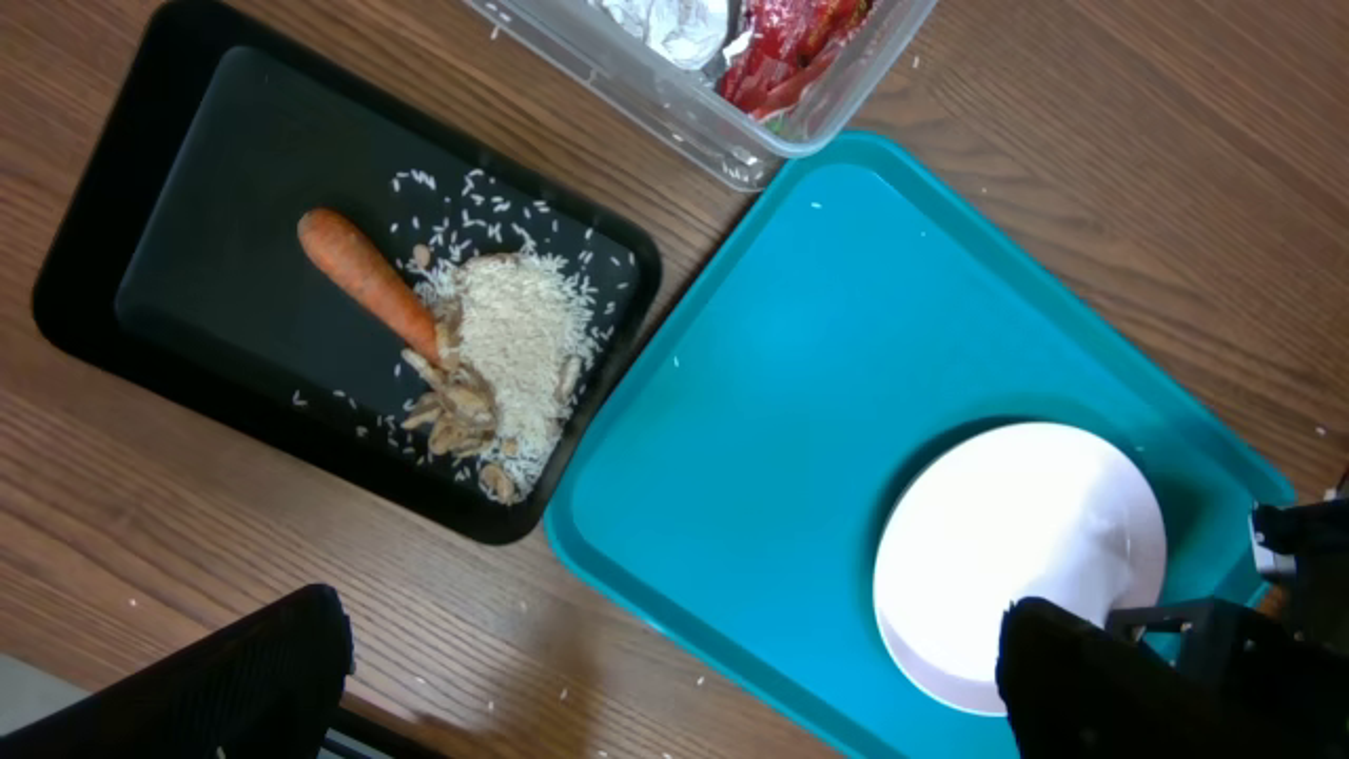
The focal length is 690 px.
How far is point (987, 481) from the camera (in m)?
0.416
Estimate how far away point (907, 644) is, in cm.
42.6
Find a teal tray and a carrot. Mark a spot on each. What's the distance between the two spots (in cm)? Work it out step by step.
Teal tray: pixel (869, 336), depth ≈ 40.1 cm
Carrot: pixel (340, 249), depth ≈ 34.5 cm
Offset across the image ≈ 28.6 cm
Depth offset = 40.1 - 34.5 = 5.6 cm
Total distance = sqrt(offset across the image^2 + depth offset^2) = sqrt(28.6^2 + 5.6^2) = 29.1 cm
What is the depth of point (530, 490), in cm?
39.7
